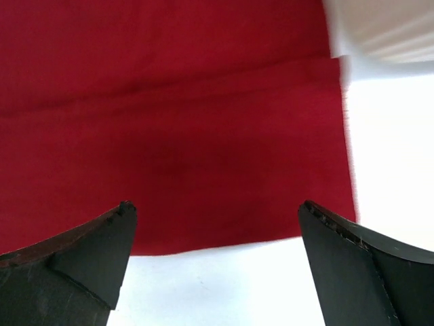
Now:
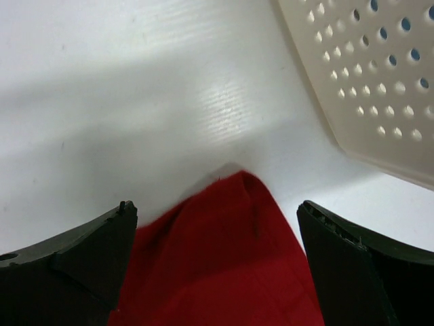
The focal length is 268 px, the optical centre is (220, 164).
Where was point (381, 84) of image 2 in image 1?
out of view
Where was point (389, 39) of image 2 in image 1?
out of view
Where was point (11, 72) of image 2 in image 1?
out of view
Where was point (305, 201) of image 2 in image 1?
on the gripper
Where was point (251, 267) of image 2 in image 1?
[238, 146]
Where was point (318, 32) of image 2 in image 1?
out of view
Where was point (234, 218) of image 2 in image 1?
[231, 89]
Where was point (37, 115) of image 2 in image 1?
out of view
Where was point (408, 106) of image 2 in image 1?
out of view
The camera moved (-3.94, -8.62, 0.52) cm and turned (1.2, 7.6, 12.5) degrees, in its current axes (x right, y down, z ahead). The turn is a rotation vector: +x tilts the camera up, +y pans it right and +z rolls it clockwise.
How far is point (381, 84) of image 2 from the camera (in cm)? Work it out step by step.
Match in image 1: out of view, so can't triangulate
Estimated depth ≈ 11.2 cm
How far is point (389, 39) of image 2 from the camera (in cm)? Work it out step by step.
Match in image 1: out of view, so can't triangulate
Estimated depth ≈ 9.5 cm
